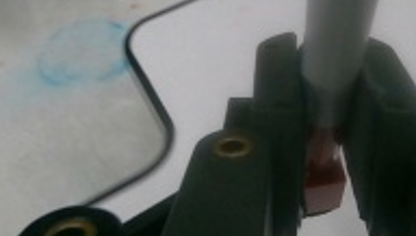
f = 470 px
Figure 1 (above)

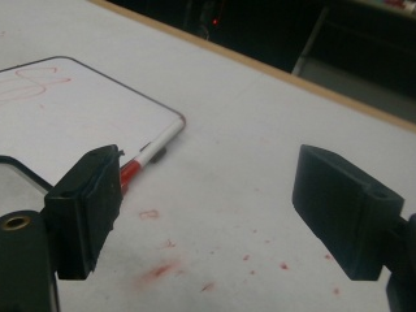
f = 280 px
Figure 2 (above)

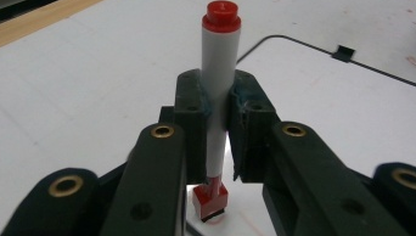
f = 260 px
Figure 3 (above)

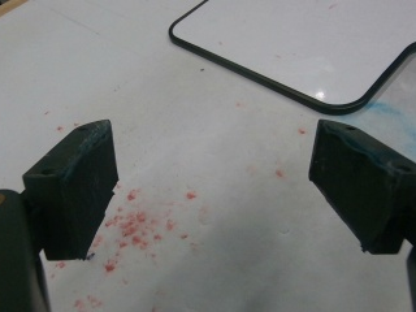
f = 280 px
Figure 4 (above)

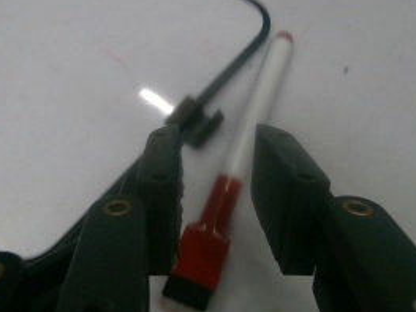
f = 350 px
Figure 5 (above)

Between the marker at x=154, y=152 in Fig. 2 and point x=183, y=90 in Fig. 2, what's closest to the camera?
The marker at x=154, y=152 in Fig. 2
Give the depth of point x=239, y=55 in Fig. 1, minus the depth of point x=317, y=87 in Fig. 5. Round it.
7 cm
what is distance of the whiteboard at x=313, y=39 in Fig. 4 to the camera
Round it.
About 19 cm
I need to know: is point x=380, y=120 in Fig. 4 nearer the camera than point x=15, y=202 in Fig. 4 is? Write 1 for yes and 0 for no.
0
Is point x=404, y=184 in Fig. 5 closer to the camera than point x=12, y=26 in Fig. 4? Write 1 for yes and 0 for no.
1
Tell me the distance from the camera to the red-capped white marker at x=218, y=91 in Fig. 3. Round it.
About 10 cm
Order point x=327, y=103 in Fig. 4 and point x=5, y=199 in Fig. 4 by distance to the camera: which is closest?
Point x=5, y=199 in Fig. 4
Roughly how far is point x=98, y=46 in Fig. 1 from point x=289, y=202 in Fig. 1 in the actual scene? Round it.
About 19 cm
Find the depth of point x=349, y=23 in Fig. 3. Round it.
About 29 cm
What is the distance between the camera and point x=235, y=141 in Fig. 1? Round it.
About 7 cm
